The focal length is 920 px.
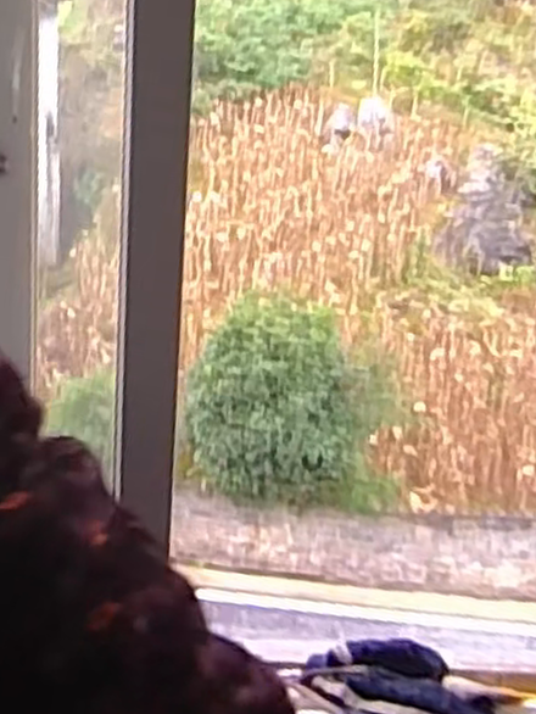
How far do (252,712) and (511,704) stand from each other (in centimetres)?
75.1

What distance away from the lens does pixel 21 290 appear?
0.737 m

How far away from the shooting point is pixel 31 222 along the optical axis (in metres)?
0.725

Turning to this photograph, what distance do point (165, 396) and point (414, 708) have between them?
363mm

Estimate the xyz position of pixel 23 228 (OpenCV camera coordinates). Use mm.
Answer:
(-199, -104, 723)

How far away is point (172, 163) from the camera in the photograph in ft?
2.203

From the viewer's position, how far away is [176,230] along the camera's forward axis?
0.689m

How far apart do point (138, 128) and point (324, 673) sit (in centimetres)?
53.1

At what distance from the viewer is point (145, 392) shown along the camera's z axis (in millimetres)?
735

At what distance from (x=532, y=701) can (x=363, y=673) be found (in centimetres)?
15.1

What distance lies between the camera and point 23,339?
742 millimetres

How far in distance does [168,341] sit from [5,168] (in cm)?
18.8

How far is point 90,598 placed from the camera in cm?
20.5

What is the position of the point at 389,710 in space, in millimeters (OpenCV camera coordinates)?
(99, 304, 862)

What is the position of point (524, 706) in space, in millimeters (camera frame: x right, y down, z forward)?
(221, 304, 892)

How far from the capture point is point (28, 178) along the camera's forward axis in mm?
709

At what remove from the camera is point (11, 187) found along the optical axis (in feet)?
2.318
